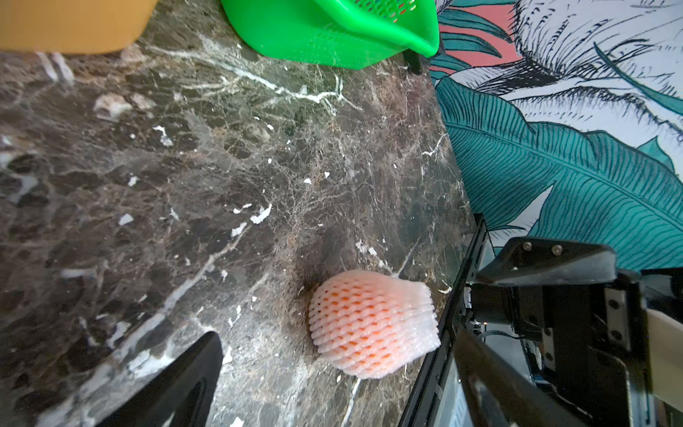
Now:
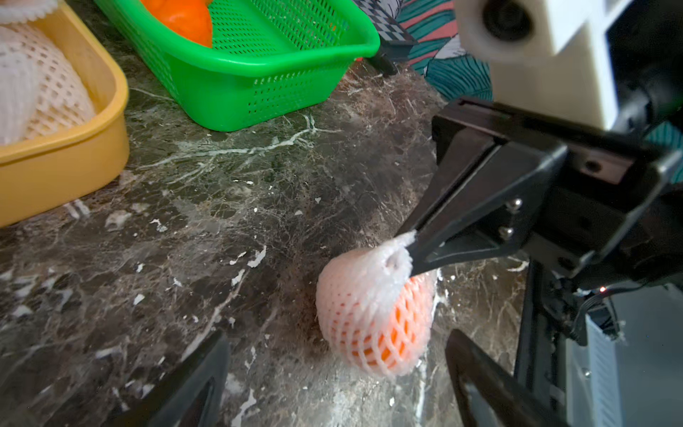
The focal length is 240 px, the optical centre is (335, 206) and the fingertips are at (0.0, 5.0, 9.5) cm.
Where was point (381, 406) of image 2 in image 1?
[331, 381]
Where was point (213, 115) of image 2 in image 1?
[258, 29]
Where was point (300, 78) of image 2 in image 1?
[362, 43]
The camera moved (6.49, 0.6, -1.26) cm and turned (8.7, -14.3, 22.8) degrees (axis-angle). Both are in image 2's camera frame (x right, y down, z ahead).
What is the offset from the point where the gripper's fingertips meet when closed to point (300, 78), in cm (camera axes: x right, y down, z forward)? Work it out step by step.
Same point in image 1: (362, 43)
Lens distortion: small
With the camera's turn undone = (362, 43) rotated by (-8.7, 14.3, -22.8) degrees = (363, 78)
Disparity in x = 363 - 300 = 63 px
Pixels from centre = 363 - 335 = 28 px
Depth = (focal length * move right - pixels from centre * move ahead) / disparity = (240 * 6.49 - 28 * (-1.26)) / 63 = (1557.6 - (-35.28)) / 63 = 1592.88 / 63 = 25.3 cm
Right of the camera ~ -3.8 cm
Down from the camera ~ -12.7 cm
From the fingertips = (right, down, depth) - fingertips = (-3.8, -12.7, 25.3) - (0.0, 5.0, 9.5) = (-3.8, -17.7, 15.8) cm
Between the fingers? no
